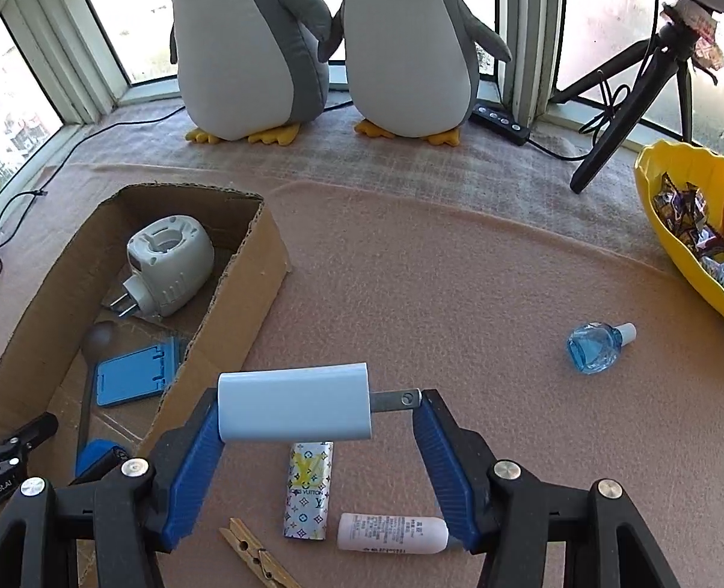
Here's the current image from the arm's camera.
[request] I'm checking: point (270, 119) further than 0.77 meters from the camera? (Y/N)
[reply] N
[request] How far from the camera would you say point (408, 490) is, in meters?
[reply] about 0.180 meters
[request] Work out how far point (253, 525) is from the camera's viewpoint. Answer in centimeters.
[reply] about 17.3 centimeters
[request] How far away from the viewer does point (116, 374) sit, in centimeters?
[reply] about 22.2 centimeters
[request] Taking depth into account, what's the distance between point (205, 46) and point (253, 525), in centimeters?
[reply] about 40.5 centimeters
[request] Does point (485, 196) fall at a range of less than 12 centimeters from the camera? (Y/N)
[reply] N
